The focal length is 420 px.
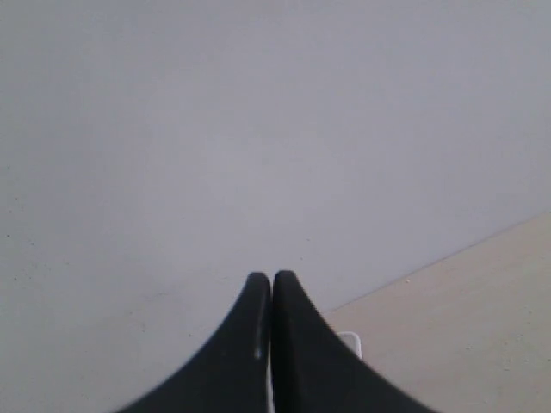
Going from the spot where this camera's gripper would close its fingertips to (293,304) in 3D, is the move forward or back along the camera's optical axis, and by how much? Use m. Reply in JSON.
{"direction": "back", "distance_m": 0.024}

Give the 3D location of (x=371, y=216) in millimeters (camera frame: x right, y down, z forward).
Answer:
(156, 41, 675)

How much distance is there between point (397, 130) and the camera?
63.9 centimetres

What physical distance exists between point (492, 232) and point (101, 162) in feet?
2.038

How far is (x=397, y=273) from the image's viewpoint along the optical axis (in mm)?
703

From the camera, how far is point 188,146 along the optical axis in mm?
633

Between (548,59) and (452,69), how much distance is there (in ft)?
0.461

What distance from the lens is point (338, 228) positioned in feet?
2.226

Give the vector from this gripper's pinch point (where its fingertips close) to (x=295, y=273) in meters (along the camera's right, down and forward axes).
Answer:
(0.037, 0.104, 0.575)

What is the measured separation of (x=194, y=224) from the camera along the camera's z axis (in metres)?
0.662

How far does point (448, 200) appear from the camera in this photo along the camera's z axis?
673mm

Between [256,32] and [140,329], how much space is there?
50.0 centimetres

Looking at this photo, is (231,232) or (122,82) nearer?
(122,82)

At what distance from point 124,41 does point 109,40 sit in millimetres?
20

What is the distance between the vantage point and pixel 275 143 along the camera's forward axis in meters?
0.636

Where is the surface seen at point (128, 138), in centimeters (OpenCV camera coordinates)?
(-21.3, -7.6, 62.6)

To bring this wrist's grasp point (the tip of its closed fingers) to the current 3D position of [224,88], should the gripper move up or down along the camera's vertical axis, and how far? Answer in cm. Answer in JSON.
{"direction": "up", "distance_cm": 18.0}

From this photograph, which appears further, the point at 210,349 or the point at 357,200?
the point at 357,200

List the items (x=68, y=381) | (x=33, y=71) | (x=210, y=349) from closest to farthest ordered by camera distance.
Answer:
(x=210, y=349)
(x=33, y=71)
(x=68, y=381)

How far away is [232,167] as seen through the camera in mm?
643

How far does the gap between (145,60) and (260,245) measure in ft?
1.065

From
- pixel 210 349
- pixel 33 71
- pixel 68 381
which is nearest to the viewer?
pixel 210 349

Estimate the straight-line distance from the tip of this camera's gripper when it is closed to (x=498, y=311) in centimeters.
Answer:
49.0

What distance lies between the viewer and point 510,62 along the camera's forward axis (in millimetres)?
620

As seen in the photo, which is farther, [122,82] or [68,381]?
[68,381]

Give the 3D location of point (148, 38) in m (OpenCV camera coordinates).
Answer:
(-0.174, -0.212, 0.596)

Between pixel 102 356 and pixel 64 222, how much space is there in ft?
0.775
